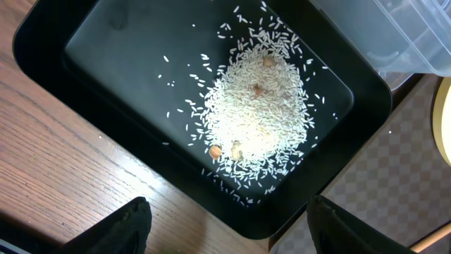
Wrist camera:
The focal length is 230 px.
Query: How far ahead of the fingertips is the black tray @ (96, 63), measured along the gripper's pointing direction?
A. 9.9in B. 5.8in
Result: B
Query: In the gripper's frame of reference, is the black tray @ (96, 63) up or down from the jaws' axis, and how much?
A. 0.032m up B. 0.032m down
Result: A
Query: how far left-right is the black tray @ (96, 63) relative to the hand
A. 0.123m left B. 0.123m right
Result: A
